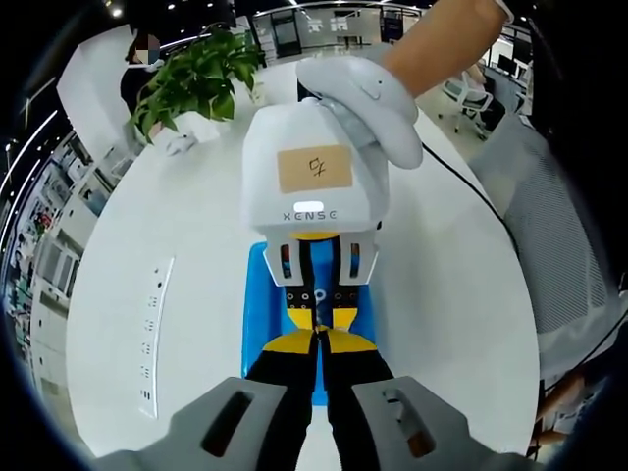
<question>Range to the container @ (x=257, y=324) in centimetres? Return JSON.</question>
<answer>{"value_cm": 19.6}</answer>
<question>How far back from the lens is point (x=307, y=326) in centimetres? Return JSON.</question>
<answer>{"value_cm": 16.8}</answer>
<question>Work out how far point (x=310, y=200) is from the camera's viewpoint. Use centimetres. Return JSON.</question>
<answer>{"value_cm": 7.1}</answer>
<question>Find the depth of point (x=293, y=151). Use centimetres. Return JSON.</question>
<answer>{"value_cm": 6.9}</answer>
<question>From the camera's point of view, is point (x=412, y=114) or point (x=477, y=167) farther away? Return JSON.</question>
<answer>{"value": "point (x=477, y=167)"}</answer>
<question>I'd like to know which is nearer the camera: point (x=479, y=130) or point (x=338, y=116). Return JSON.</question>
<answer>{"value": "point (x=338, y=116)"}</answer>
